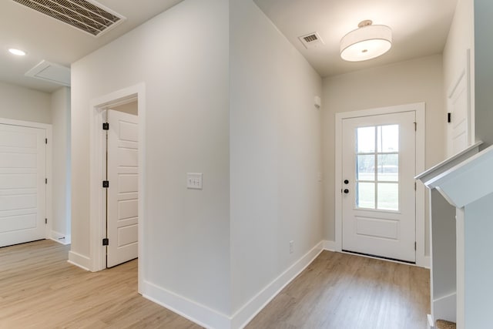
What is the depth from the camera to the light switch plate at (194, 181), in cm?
200.0
